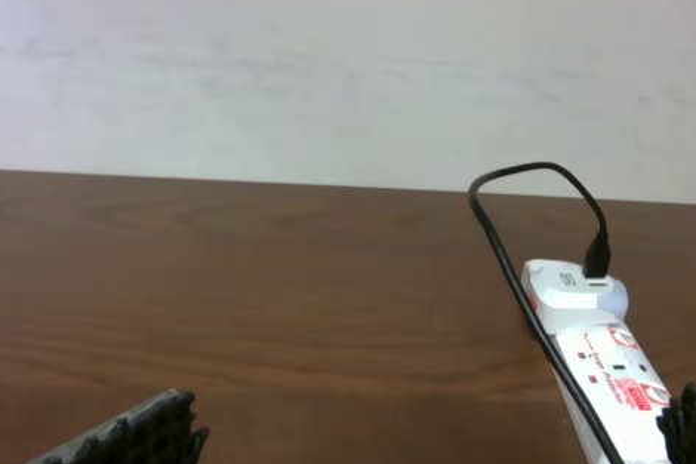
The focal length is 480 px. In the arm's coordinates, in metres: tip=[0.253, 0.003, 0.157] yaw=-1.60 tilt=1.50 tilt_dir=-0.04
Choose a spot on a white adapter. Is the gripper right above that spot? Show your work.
White adapter: pixel (581, 304)
Spot straight below the gripper: below the picture
Gap right in the picture ~ 0.121 m
Gap up in the picture ~ 0.222 m
Picture right, in the arm's axes = (cos(yaw), sin(yaw)) = (cos(-1.60), sin(-1.60)) = (-0.029, -1.000)
Picture up, in the arm's axes = (-sin(yaw), cos(yaw)) = (1.000, -0.029)
Move = gap right * picture right + gap up * picture up = 0.121 * (-0.029, -1.000) + 0.222 * (1.000, -0.029) = (0.218, -0.127) m
New position = tip + move = (0.253, 0.003) + (0.218, -0.127) = (0.471, -0.124) m
Distance to move = sqrt(0.218**2 + (-0.127)**2) = 0.252 m
Lined up (within 0.02 m)? 0.252 >= 0.02, so no
